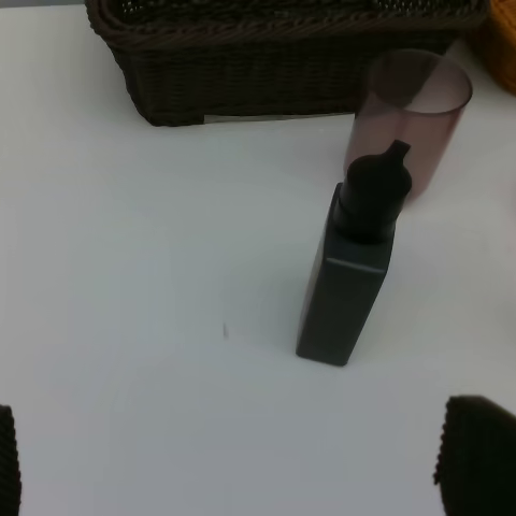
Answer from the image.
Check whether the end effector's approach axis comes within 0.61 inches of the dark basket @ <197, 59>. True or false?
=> false
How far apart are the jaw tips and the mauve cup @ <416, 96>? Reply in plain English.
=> The fingertips are 15.7 inches from the mauve cup @ <416, 96>.
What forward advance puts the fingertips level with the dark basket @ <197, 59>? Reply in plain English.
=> 15.2 inches ahead.
